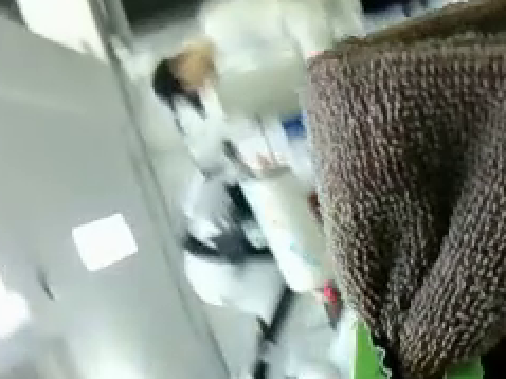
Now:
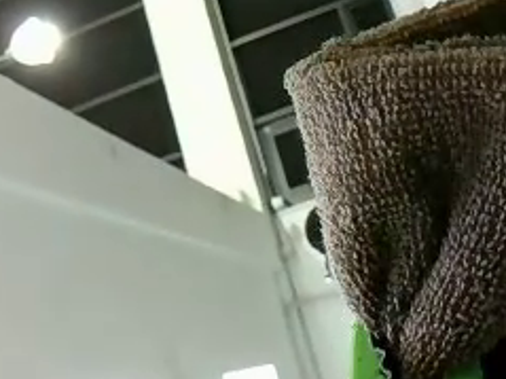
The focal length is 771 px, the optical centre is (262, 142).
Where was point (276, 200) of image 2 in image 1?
[120, 50]
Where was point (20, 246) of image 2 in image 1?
out of view
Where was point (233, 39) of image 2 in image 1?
out of view
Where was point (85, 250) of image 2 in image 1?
out of view
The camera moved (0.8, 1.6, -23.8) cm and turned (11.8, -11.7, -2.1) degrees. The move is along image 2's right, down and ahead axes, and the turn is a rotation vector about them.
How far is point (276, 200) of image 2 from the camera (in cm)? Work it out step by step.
Match in image 1: (120, 50)
Lens distortion: small
Corrected for the turn = (120, 50) rotated by (-11.8, 11.7, 2.1) degrees = (280, 208)
Shift in y = 208 - 200 = 8 px, too small to triangulate
Depth by eye ≈ 617.2 cm
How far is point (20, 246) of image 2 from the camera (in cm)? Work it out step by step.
Match in image 1: out of view, so can't triangulate
Depth by eye ≈ 285.0 cm
